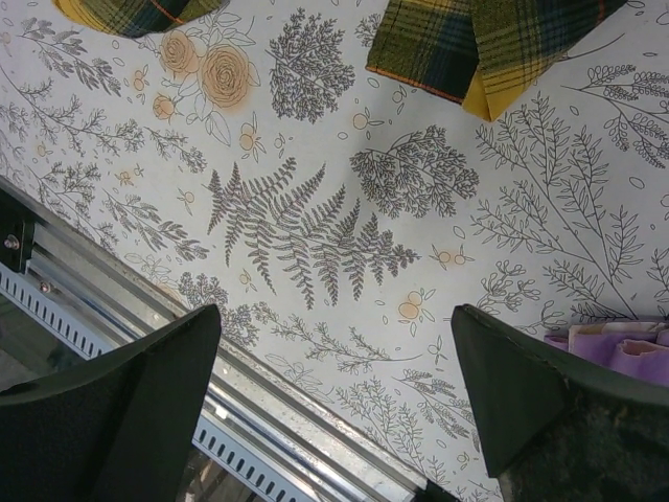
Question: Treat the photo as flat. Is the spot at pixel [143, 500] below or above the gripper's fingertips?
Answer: In the photo, the spot at pixel [143, 500] is below the gripper's fingertips.

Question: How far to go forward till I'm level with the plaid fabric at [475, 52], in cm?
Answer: 12.6 centimetres along the approach axis.

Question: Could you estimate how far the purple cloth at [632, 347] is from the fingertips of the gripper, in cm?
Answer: The fingertips are 16.2 centimetres from the purple cloth at [632, 347].

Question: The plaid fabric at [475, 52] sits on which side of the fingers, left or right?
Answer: My answer: right.

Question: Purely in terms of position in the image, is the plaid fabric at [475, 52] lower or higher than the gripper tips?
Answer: In the image, the plaid fabric at [475, 52] appears higher than the gripper tips.

